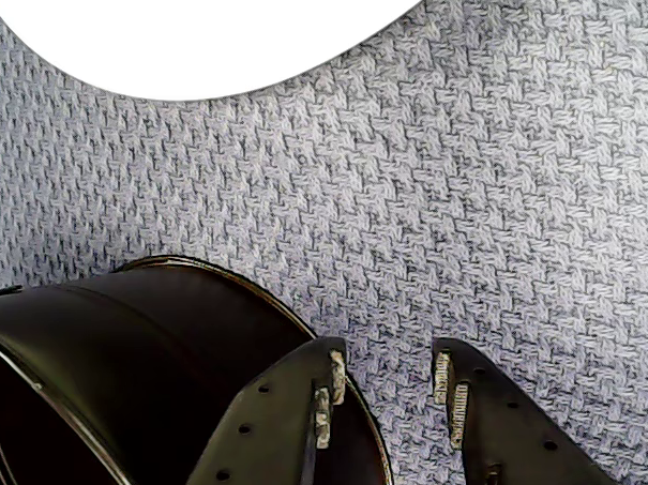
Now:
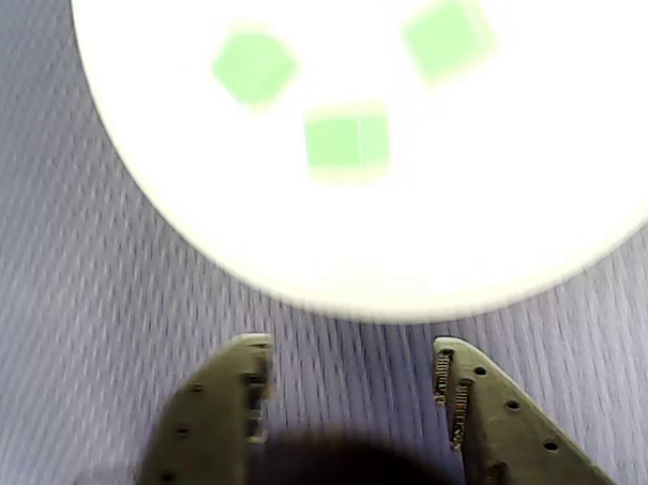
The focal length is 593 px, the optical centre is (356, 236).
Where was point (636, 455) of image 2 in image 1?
[553, 307]
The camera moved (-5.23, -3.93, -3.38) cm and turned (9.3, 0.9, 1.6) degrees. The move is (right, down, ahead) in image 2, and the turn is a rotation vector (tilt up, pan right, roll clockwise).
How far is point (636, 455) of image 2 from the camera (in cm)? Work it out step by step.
Match in image 1: (553, 307)
Lens distortion: too large to triangulate
Depth ≈ 18.0 cm
